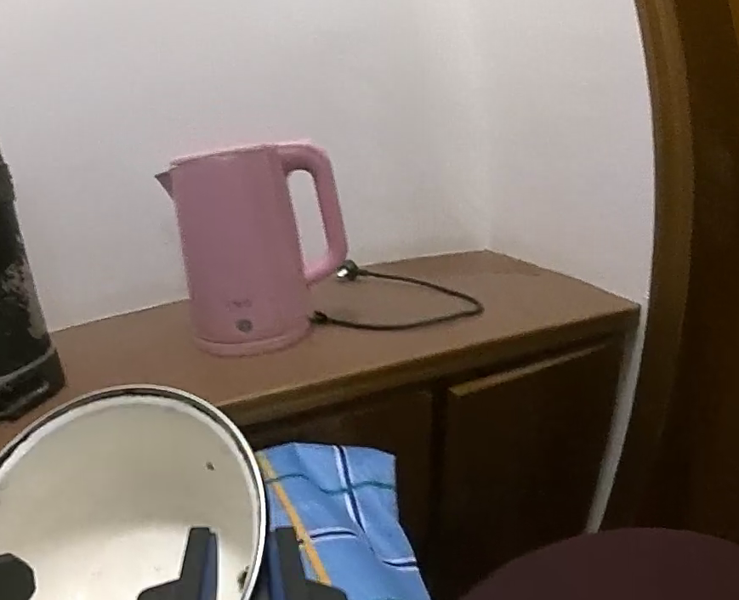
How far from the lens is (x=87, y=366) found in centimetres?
57.0

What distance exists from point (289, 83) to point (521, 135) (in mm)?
401

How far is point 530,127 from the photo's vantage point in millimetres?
850

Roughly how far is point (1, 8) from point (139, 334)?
586 mm

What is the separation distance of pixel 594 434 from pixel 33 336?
2.549 ft

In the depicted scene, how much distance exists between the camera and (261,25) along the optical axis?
2.516ft

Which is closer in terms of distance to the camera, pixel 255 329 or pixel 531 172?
pixel 255 329

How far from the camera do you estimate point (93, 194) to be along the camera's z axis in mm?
713

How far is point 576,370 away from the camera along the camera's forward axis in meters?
0.666

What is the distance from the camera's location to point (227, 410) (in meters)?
0.463

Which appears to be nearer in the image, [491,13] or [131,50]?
[131,50]

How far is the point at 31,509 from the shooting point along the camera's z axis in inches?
5.28

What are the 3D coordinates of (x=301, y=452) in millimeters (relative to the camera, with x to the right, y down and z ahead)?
(-62, 142, 469)

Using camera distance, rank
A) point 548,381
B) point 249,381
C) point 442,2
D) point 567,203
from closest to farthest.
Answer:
point 249,381 → point 548,381 → point 567,203 → point 442,2

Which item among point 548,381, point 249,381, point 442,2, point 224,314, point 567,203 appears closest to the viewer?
point 249,381

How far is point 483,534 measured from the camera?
66.3cm

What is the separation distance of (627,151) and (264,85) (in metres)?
0.558

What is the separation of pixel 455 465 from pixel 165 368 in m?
0.357

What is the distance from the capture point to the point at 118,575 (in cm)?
13.6

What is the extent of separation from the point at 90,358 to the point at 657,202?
79.0cm

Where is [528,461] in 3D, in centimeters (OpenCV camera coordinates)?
(22.4, 20.5, 66.3)

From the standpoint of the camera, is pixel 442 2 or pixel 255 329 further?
pixel 442 2

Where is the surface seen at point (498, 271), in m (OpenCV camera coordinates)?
(0.223, -0.055, 0.880)
